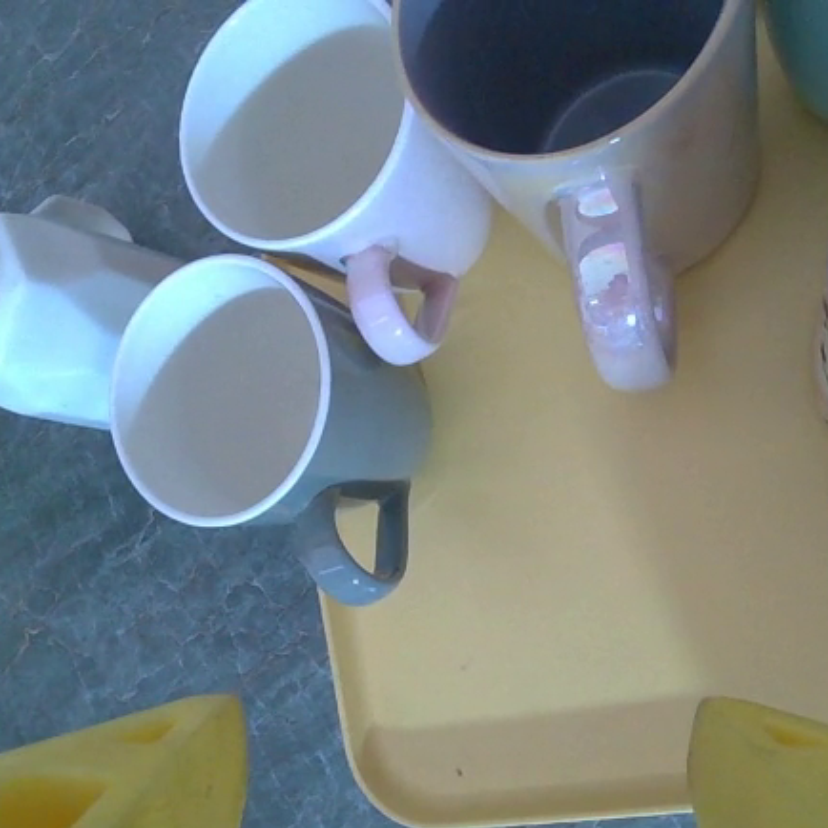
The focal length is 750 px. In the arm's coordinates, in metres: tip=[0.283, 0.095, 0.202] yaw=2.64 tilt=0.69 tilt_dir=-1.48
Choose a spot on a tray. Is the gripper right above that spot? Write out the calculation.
Tray: pixel (613, 632)
Where the gripper would land: (689, 601)
Offset right in the picture ≈ -0.027 m
Offset up in the picture ≈ -0.011 m
Picture right, in the arm's axes = (cos(yaw), sin(yaw)) = (cos(2.64), sin(2.64)) = (-0.877, 0.481)
Picture up, in the arm's axes = (-sin(yaw), cos(yaw)) = (-0.481, -0.877)
Move = offset right × picture right + offset up × picture up = -0.027 × (-0.877, 0.481) + (-0.011) × (-0.481, -0.877) = (0.029, -0.003) m
New position = tip + move = (0.283, 0.095) + (0.029, -0.003) = (0.312, 0.092) m
Length of the move = √(0.029² + (-0.003)²) = 0.029 m
Lined up (within 0.02 m)? 0.029 ≥ 0.02, so no
